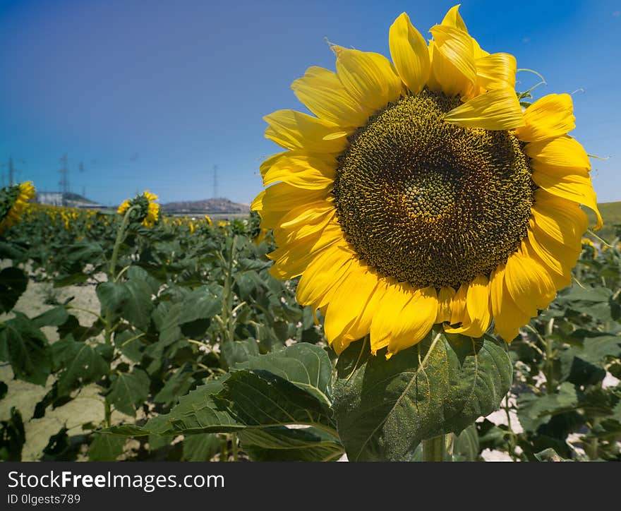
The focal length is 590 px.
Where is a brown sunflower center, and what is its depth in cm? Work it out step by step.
Location: (432, 193)
Edge pixels: (340, 159), (526, 229)
Size in pixels = sqrt((526 - 340)**2 + (229 - 159)**2) = 199 px
Real size ~ 14.6 cm
Depth = focal length * real size / size in pixels = 590 * 14.6 / 199 = 43.3 cm
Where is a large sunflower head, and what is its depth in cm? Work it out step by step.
Location: (425, 193)
Edge pixels: (264, 181), (594, 201)
Size in pixels = sqrt((594 - 264)**2 + (201 - 181)**2) = 331 px
Real size ~ 24.3 cm
Depth = focal length * real size / size in pixels = 590 * 24.3 / 331 = 43.3 cm
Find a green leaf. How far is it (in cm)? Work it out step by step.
Location: (258, 395)
Edge pixels: (145, 426), (330, 377)
Size in pixels = sqrt((330 - 145)**2 + (426 - 377)**2) = 191 px
Real size ~ 15.7 cm
Depth = focal length * real size / size in pixels = 590 * 15.7 / 191 = 48.5 cm
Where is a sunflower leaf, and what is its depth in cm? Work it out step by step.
Location: (415, 394)
Edge pixels: (336, 421), (509, 361)
Size in pixels = sqrt((509 - 336)**2 + (421 - 361)**2) = 183 px
Real size ~ 12.5 cm
Depth = focal length * real size / size in pixels = 590 * 12.5 / 183 = 40.3 cm
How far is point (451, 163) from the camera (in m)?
0.427
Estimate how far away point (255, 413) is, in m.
0.474
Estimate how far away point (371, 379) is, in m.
0.411
